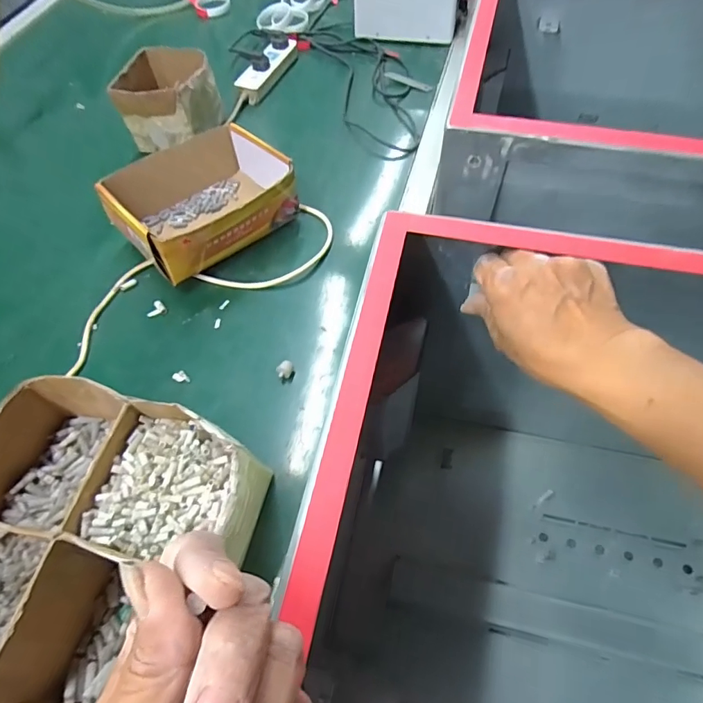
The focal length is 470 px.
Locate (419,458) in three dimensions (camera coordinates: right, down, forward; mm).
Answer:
(79, 123, 542)

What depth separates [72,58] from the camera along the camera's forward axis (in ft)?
3.44

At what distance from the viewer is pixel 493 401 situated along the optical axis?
54.1 centimetres

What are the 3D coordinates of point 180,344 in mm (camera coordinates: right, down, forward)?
(-234, -9, 644)

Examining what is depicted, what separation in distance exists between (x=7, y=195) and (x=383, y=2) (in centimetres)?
85.5

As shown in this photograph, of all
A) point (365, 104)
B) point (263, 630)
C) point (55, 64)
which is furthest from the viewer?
point (55, 64)

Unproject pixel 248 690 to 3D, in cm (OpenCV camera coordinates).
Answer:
(-2.7, 8.8, 12.2)

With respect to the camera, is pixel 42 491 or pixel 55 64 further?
pixel 55 64

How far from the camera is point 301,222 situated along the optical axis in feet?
2.41

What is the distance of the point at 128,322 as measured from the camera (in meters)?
0.66

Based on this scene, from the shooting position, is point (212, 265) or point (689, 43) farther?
point (212, 265)

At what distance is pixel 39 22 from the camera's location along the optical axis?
3.209 ft

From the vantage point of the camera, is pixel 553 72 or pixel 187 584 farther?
pixel 553 72

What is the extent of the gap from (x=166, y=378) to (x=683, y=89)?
2.355ft

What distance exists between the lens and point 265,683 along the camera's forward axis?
132mm

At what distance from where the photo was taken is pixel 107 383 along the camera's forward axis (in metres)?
0.61

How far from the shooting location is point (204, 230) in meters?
0.61

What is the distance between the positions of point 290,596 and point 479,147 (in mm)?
328

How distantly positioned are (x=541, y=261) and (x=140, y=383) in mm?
522

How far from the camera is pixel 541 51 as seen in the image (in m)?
0.55

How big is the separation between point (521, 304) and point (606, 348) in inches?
1.93

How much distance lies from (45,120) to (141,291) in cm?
61.1

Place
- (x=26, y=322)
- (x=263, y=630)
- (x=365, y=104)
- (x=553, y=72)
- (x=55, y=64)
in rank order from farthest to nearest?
(x=55, y=64), (x=365, y=104), (x=26, y=322), (x=553, y=72), (x=263, y=630)
